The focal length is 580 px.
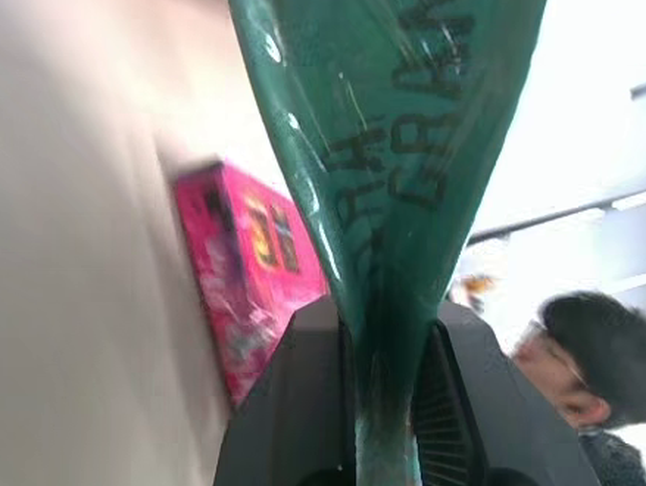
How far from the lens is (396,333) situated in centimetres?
7.6

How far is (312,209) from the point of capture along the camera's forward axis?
0.077m

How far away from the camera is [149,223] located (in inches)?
10.47

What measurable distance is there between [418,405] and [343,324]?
0.049 feet

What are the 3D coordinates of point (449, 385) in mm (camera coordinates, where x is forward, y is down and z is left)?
(66, 17, -15)

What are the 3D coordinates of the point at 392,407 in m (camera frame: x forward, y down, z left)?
(0.077, 0.022, -0.009)

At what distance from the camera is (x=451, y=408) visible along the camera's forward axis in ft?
0.212

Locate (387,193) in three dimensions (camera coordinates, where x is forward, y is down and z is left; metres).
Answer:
(0.076, -0.006, -0.008)

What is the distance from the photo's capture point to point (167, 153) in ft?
1.009

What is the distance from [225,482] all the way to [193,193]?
24.6cm

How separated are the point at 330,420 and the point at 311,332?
0.59 inches

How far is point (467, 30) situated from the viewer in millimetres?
80

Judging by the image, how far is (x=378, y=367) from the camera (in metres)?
0.077

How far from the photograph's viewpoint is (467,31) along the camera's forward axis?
8.0 centimetres

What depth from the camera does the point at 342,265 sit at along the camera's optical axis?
76 mm
